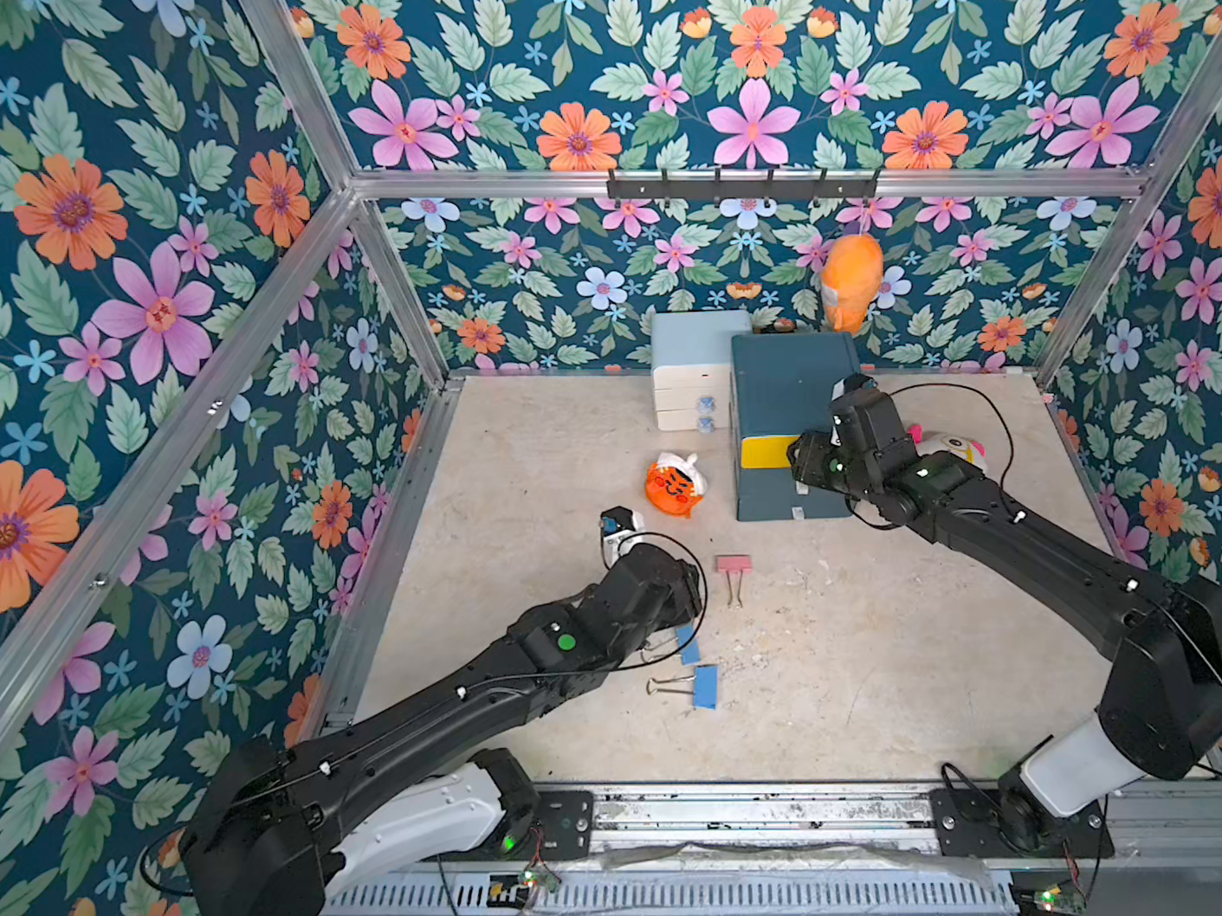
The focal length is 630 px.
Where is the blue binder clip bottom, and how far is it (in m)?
(706, 691), 0.850 m
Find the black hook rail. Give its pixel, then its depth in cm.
(662, 190), 93.9 cm
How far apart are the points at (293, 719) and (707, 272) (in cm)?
90.2
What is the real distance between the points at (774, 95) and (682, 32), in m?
0.146
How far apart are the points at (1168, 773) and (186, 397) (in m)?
0.954
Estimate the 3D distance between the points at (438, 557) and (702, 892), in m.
0.593
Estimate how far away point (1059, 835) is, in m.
0.689
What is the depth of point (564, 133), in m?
0.906
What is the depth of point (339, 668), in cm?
92.2
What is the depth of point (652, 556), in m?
0.623
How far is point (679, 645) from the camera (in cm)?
89.5
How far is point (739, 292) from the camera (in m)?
1.136
